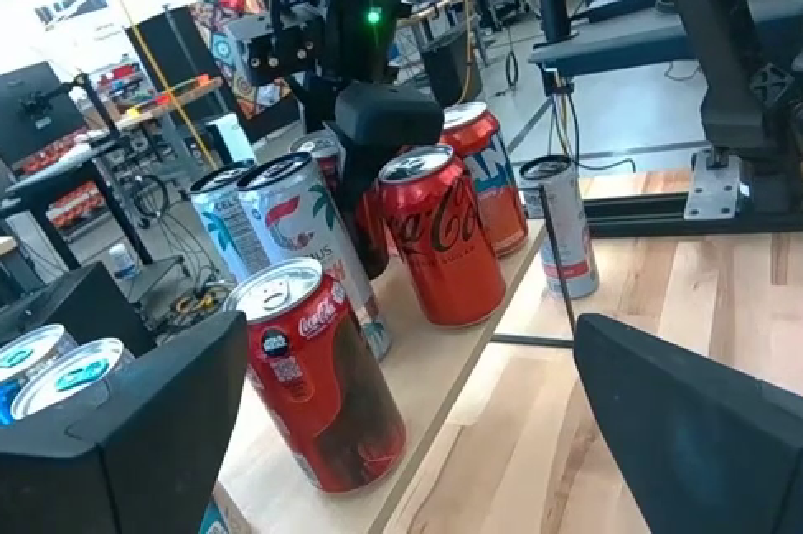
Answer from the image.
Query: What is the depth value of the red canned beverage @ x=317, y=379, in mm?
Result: Roughly 258 mm.
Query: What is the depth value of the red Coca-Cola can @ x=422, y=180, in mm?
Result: Roughly 347 mm.
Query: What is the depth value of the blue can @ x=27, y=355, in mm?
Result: Roughly 281 mm.
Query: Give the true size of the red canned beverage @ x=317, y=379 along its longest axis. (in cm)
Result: Roughly 12.6 cm.
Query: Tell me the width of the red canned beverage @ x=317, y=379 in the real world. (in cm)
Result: Roughly 6.0 cm.
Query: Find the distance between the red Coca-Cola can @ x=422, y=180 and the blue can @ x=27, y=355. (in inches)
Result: Roughly 9.8 in.
